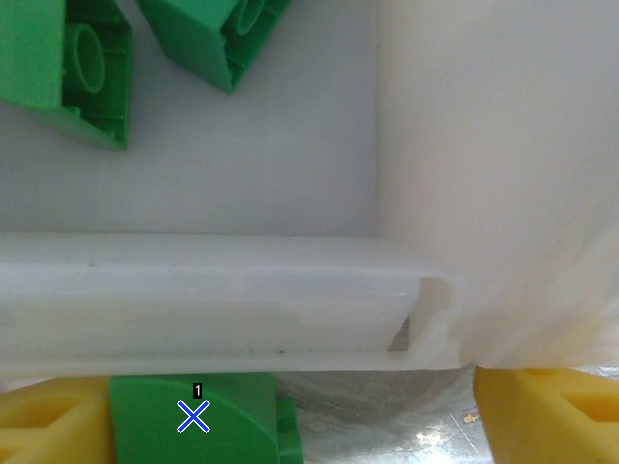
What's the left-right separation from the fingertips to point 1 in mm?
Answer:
Left 21 millimetres.
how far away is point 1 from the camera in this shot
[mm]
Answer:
Approximately 64 millimetres.
